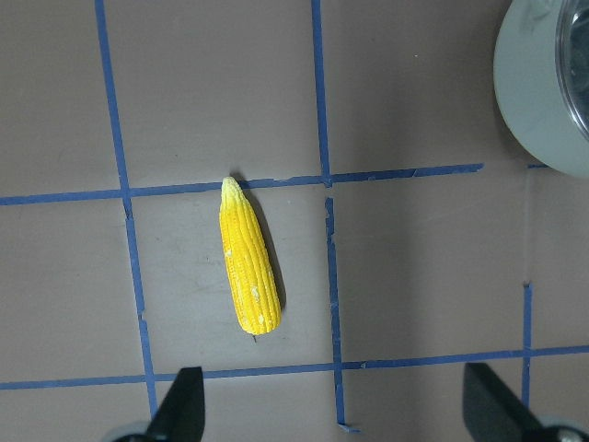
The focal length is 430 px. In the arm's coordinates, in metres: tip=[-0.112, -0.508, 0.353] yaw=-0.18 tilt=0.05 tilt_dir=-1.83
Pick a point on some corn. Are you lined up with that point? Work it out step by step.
Corn: pixel (250, 275)
Going straight down, the gripper lands at: (308, 223)
Offset right in the image ≈ -0.069 m
Offset up in the image ≈ -0.057 m
Image right, in the arm's axes = (cos(yaw), sin(yaw)) = (cos(-0.18), sin(-0.18)) = (0.984, -0.179)
Image up, in the arm's axes = (-sin(yaw), cos(yaw)) = (0.179, 0.984)
Move = offset right × image right + offset up × image up = -0.069 × (0.984, -0.179) + (-0.057) × (0.179, 0.984) = (-0.078, -0.044) m
New position = tip + move = (-0.112, -0.508) + (-0.078, -0.044) = (-0.190, -0.552) m
Distance to move = √((-0.078)² + (-0.044)²) = 0.090 m
Lined up (within 0.02 m)? 0.090 ≥ 0.02, so no
